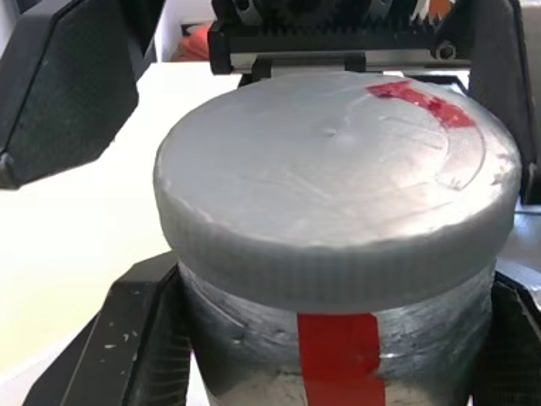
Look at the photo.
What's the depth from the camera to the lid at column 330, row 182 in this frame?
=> 6.7cm.
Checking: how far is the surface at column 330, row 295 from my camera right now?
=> 6.0cm.
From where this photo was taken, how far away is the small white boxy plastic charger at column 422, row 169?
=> The camera can't see the small white boxy plastic charger from here.
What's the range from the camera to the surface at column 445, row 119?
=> 7.6cm.
